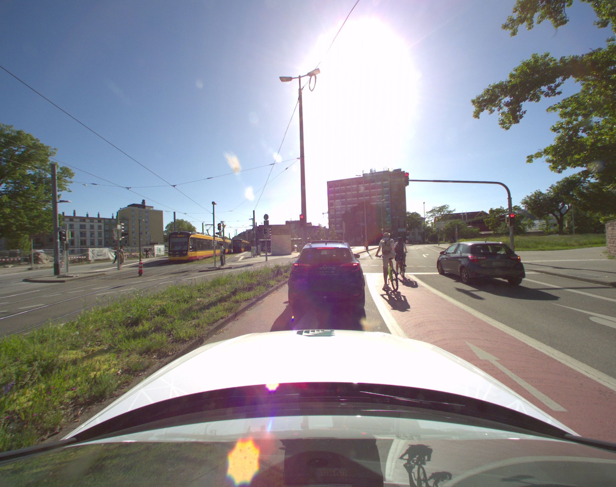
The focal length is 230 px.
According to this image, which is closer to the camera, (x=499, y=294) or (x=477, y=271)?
(x=499, y=294)

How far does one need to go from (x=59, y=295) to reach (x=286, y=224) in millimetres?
62840

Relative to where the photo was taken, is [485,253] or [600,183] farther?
[600,183]

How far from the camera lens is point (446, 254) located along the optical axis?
10078 mm

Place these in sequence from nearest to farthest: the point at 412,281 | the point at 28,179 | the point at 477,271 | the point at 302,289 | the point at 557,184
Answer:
1. the point at 302,289
2. the point at 477,271
3. the point at 412,281
4. the point at 28,179
5. the point at 557,184

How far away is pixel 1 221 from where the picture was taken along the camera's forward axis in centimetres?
3008

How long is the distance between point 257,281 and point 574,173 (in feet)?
56.2

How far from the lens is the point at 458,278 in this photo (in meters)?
9.35

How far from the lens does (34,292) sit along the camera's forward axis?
30.2 ft

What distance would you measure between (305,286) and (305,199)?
10083 mm

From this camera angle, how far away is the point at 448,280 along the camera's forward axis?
28.6 ft

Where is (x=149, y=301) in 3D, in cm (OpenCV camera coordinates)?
(-394, 141, 558)

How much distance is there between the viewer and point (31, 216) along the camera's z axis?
34.8 meters

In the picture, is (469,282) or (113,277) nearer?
(469,282)

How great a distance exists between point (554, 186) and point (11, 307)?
6212 centimetres

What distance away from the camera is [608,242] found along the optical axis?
51.9ft

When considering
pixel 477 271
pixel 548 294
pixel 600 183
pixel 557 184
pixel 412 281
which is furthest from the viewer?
pixel 557 184

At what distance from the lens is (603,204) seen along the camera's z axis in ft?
39.1

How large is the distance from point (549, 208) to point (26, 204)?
8857 centimetres

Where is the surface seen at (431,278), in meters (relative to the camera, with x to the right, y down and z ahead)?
(4.83, 1.46, 9.34)

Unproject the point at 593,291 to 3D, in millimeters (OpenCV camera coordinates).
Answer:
(8005, 1395, 6555)

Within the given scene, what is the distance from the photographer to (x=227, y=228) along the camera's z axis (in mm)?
19662

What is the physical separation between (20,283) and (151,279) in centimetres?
706
